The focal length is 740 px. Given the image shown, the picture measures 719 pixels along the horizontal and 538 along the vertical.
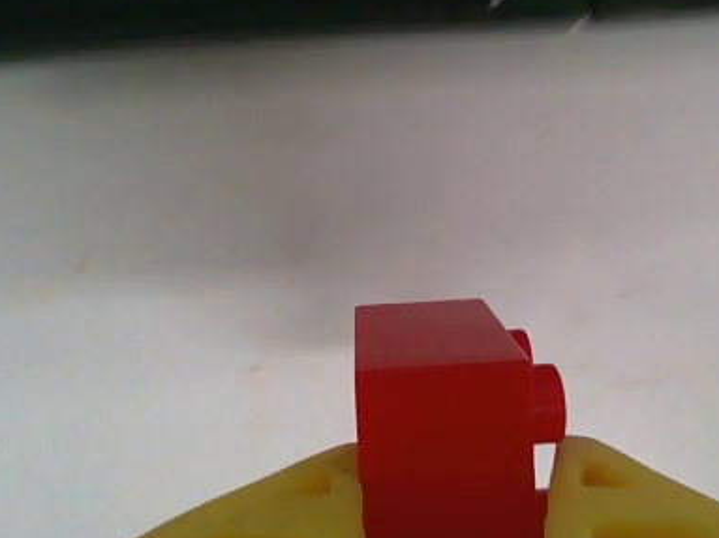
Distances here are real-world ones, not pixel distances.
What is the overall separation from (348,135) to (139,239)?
0.05m

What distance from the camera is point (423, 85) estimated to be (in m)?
0.16

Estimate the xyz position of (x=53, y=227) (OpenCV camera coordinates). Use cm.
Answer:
(-6.4, -0.9, 16.4)

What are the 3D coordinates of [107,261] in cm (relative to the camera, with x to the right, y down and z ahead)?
(-5.3, -0.2, 16.4)

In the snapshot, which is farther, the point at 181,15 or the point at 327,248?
the point at 327,248

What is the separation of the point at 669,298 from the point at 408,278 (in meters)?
0.06

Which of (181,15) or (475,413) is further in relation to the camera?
(181,15)

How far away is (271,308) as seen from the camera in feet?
0.54

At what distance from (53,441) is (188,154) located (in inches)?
2.67

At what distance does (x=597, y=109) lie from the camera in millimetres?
155

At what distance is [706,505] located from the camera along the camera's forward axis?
0.07 m

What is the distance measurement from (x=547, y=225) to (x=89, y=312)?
0.10 metres

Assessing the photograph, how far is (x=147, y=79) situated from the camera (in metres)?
0.16

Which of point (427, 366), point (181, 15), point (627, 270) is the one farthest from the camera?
point (627, 270)

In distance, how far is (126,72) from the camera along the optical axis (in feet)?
0.53

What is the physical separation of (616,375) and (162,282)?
0.10 metres

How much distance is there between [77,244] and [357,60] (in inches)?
2.80

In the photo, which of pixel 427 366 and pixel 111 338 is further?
pixel 111 338

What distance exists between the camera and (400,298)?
16.1cm

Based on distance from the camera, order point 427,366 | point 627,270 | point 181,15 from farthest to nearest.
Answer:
1. point 627,270
2. point 181,15
3. point 427,366

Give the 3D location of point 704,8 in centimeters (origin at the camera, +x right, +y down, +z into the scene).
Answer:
(6.1, -4.6, 12.2)

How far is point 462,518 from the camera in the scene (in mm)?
75

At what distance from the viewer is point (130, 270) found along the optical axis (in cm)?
16.4
